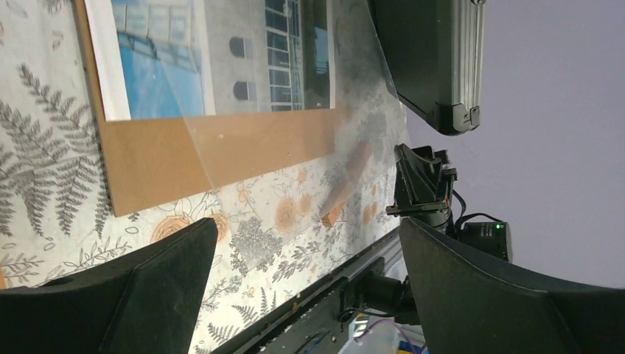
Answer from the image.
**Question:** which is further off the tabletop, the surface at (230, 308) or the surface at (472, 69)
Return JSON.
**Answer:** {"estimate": "surface at (472, 69)"}

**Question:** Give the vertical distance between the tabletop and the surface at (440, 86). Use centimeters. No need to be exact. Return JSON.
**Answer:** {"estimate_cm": 14}

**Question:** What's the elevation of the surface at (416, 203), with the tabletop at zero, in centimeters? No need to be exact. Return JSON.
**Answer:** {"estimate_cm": 12}

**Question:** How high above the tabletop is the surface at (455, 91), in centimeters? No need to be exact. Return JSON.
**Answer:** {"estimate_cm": 15}

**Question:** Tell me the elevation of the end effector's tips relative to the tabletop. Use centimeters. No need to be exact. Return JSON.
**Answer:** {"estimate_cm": 14}

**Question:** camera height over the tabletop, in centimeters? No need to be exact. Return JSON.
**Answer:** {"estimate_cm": 21}

